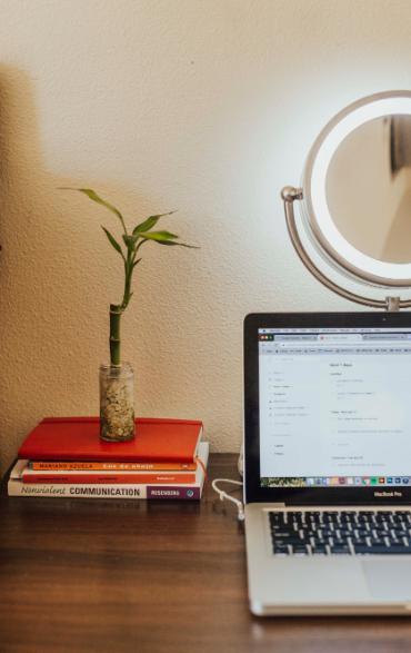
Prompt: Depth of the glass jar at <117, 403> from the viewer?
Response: 136 centimeters.

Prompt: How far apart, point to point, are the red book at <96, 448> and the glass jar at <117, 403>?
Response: 6 centimeters.

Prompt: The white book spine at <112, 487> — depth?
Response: 133 centimeters.

